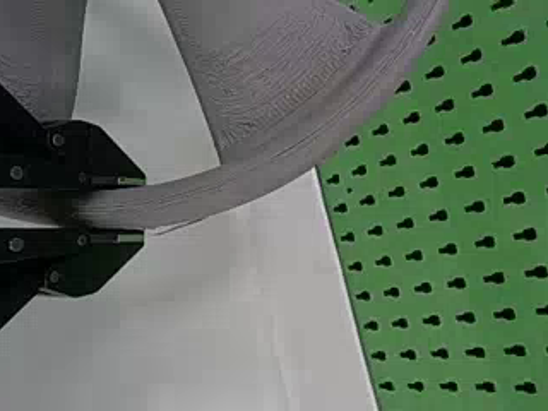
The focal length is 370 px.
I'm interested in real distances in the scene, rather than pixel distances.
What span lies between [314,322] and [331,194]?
215 millimetres

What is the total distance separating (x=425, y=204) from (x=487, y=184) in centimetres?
8.7

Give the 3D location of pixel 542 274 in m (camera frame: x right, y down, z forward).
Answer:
(0.348, 0.090, 0.457)

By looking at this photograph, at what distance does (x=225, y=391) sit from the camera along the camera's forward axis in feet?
1.24

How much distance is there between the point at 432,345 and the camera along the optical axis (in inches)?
21.14

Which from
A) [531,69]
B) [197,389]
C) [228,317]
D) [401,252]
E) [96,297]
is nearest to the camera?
[96,297]

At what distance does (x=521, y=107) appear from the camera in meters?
0.46

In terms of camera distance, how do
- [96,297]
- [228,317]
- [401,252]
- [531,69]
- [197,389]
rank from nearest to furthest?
1. [96,297]
2. [197,389]
3. [228,317]
4. [531,69]
5. [401,252]

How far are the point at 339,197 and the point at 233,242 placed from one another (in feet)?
0.80

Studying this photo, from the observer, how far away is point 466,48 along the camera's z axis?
490 millimetres

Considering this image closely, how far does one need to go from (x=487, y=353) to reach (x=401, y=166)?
0.29 metres

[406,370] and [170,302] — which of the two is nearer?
[170,302]

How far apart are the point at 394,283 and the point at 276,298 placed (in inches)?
8.13

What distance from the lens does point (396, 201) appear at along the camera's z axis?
0.56 meters

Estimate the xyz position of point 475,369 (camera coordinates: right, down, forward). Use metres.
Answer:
(0.285, 0.232, 0.503)

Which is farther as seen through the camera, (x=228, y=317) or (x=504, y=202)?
(x=504, y=202)

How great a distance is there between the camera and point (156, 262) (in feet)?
1.17

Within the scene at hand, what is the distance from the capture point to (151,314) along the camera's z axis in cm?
33.8

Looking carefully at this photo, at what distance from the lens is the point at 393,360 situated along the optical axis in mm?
574

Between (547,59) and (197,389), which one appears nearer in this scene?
(197,389)

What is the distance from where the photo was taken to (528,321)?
0.46 m

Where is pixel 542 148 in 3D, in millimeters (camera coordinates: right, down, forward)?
(341, -73, 449)

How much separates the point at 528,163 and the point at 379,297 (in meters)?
0.29
